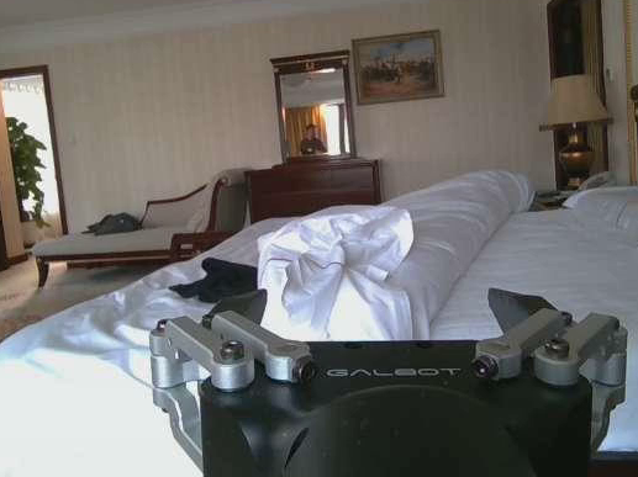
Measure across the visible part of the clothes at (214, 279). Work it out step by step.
Actual size ≈ 12.3 cm
Opposite edges: (210, 304), (219, 259)
Size in pixels = √((219 − 210)² + (304 − 259)²) = 46 px
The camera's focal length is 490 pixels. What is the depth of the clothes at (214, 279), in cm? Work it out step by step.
Distance = focal length × actual size ÷ size in pixels = 490 × 12.3 ÷ 46 = 131.0 cm
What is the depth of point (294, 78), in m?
4.499
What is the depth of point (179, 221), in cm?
470.2
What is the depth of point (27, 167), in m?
5.605
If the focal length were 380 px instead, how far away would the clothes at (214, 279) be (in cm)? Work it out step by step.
Distance = focal length × actual size ÷ size in pixels = 380 × 12.3 ÷ 46 = 101.6 cm
